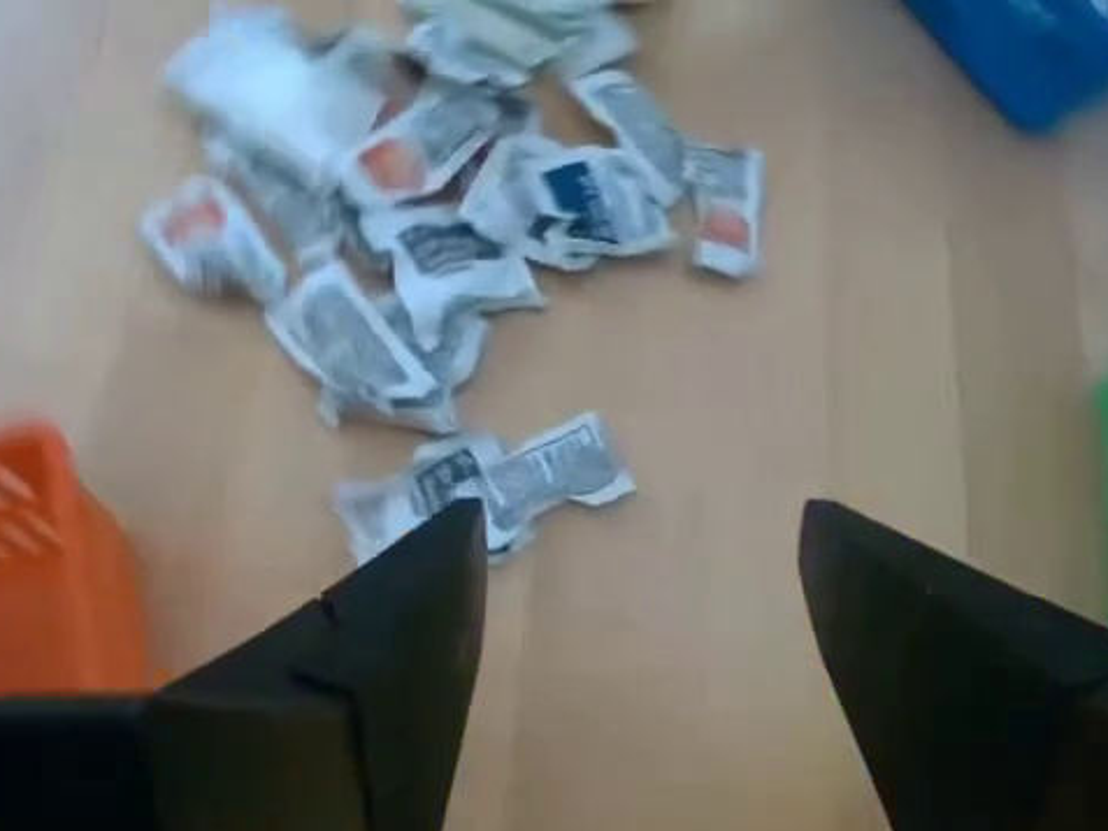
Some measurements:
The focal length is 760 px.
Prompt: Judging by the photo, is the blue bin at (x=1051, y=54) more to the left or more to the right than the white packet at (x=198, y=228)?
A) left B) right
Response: B

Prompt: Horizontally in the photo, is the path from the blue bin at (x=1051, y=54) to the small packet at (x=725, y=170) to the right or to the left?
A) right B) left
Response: B

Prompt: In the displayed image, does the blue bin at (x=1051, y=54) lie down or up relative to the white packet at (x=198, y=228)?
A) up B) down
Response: A

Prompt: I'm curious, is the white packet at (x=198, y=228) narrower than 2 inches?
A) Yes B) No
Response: A

